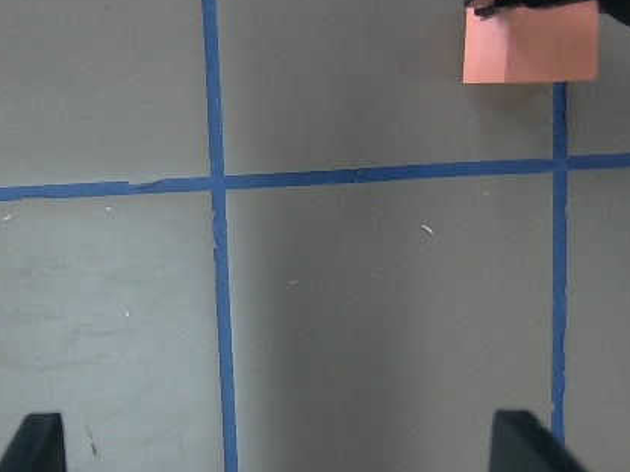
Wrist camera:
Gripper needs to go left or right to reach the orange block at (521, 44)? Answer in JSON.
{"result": "right"}

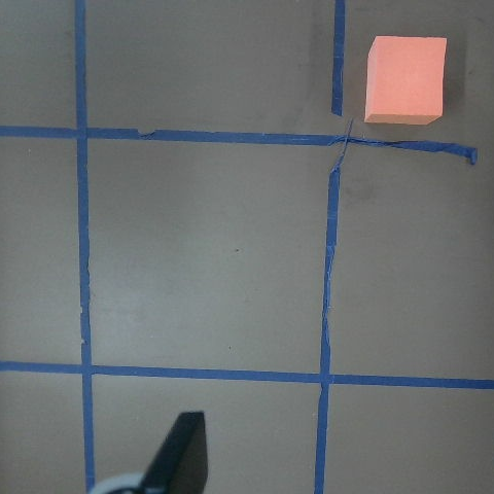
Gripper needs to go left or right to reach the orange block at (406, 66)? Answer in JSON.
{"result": "right"}

